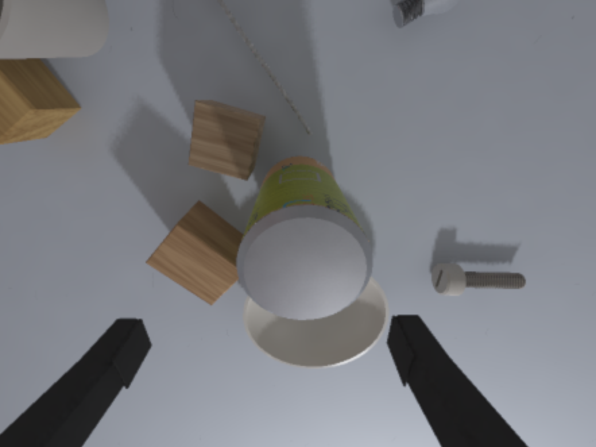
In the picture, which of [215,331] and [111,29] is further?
[215,331]

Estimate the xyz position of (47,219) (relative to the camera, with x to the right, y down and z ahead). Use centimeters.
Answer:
(-23.8, -0.3, 23.9)

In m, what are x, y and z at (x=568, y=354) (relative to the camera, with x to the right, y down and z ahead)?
(0.327, 0.160, 0.328)

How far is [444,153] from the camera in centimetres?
22.3

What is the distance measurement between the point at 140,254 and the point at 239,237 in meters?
0.11

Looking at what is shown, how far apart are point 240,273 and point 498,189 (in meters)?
0.24

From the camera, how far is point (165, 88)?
0.648 feet

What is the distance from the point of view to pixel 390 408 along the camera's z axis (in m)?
0.37

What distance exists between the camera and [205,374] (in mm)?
334

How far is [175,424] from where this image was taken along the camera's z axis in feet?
1.25

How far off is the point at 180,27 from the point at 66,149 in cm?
13.7

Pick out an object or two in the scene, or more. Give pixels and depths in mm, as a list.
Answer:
- can (302, 245): 117 mm
- cube (225, 138): 173 mm
- cup (28, 14): 118 mm
- bolt (457, 280): 243 mm
- bowl (322, 334): 291 mm
- block (200, 254): 200 mm

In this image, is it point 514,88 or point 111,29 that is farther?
point 514,88

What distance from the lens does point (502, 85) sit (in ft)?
0.67

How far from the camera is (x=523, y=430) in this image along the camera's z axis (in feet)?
1.30

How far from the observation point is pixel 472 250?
263 mm

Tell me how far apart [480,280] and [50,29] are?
0.36 metres
